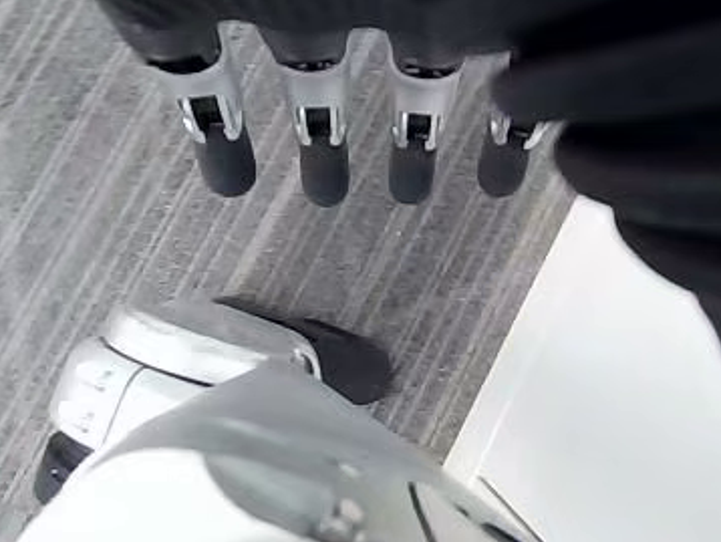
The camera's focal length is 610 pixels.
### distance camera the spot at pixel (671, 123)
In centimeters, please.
5.9 centimeters

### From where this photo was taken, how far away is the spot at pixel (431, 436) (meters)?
0.605 meters

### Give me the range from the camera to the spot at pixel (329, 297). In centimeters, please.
59.2 centimeters

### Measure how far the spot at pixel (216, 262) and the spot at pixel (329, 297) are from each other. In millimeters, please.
108 millimeters

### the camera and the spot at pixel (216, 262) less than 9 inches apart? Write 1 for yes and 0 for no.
0

